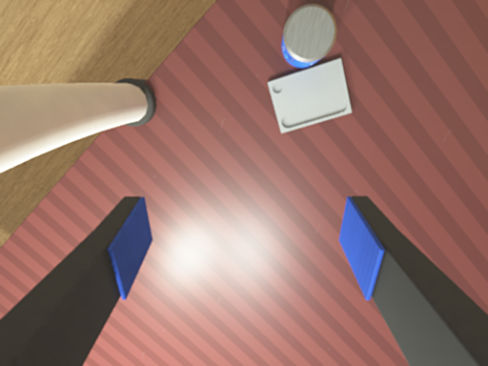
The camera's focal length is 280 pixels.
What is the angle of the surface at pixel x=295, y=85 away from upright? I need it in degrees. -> 90
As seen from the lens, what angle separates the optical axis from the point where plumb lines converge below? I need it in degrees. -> 19
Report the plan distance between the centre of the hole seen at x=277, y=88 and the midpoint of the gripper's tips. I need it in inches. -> 2.3
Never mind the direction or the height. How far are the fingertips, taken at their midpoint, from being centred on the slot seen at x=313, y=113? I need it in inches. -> 3.3
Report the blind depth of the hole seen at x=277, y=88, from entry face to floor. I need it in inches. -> 0.2
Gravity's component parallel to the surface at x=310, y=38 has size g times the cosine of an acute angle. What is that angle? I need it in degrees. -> 90
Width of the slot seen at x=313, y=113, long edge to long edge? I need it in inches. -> 1.0
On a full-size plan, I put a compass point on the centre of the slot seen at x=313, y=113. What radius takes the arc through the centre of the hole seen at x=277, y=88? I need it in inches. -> 3.2
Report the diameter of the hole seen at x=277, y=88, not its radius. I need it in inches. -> 0.7
